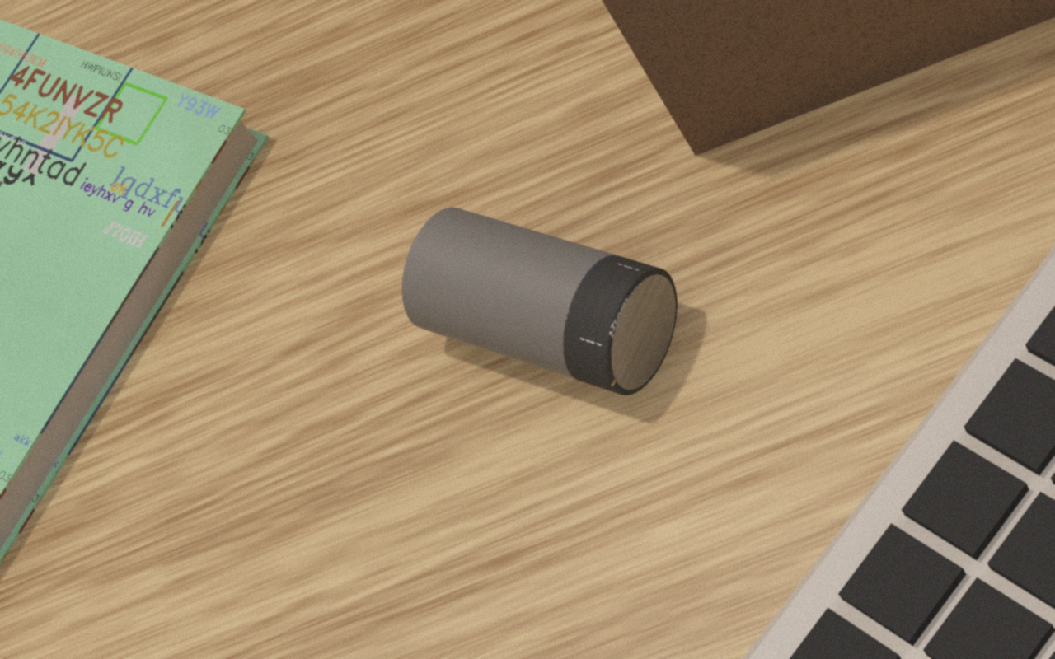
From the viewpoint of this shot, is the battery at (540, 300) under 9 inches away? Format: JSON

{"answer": false}

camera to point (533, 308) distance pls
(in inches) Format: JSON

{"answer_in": 18.5}

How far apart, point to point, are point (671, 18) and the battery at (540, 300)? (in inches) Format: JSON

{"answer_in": 2.4}

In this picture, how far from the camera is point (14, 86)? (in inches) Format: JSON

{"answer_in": 22.3}

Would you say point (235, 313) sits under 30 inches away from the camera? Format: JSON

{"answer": true}

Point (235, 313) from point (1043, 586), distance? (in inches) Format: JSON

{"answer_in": 7.7}

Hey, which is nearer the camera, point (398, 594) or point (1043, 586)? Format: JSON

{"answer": "point (1043, 586)"}

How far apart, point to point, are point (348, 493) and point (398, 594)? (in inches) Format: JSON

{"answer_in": 1.1}

